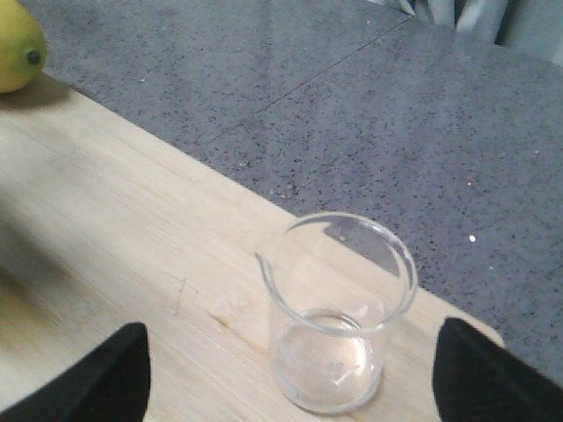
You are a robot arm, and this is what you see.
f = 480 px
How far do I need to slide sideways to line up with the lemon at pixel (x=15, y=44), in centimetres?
left 16.4
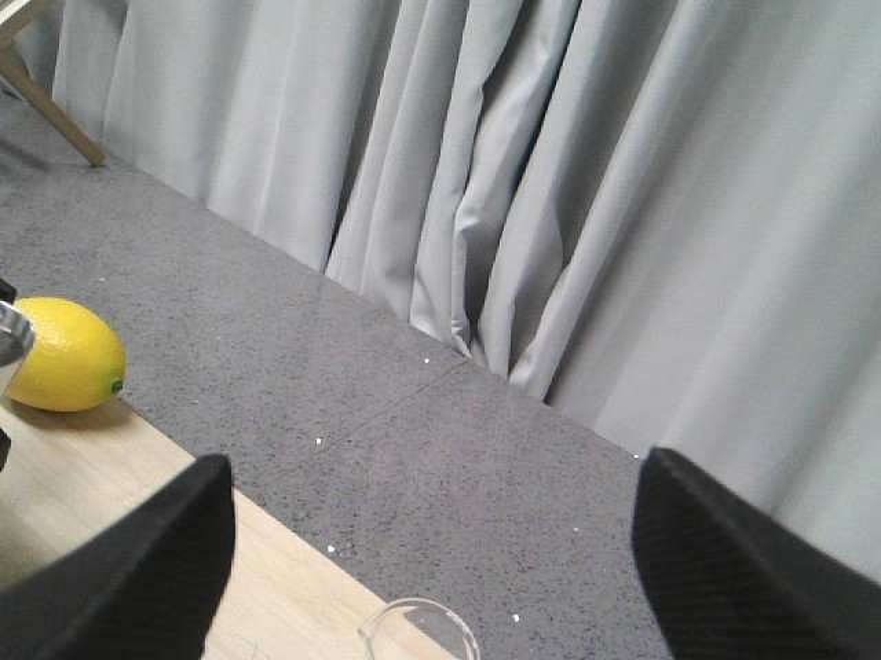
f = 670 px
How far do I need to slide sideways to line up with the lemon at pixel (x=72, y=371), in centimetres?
left 21.1
